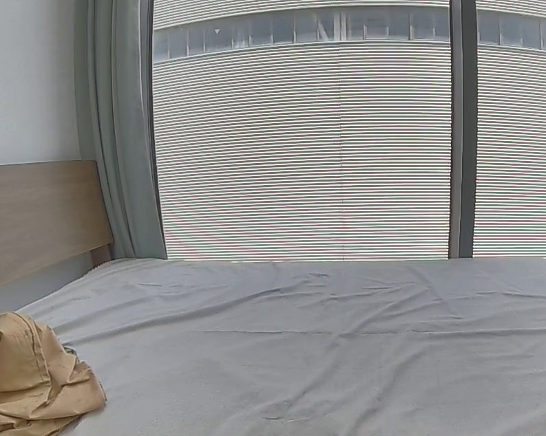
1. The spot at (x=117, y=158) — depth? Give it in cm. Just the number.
162.1
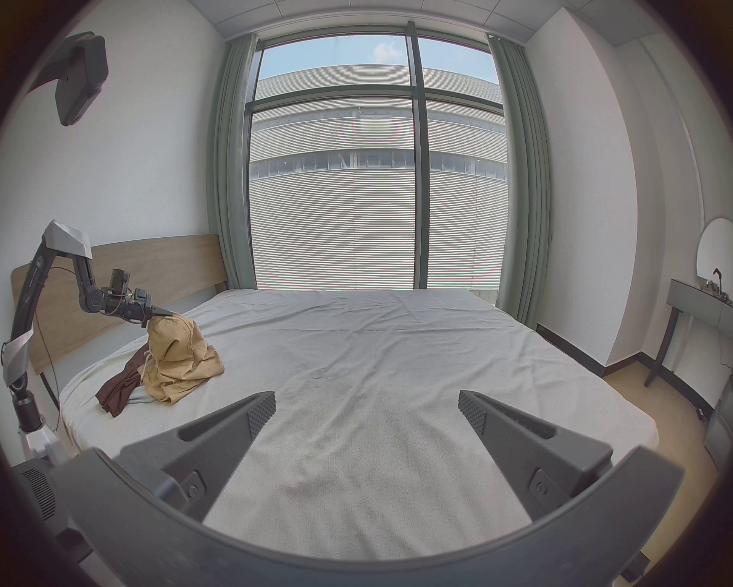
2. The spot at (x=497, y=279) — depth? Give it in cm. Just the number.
150.7
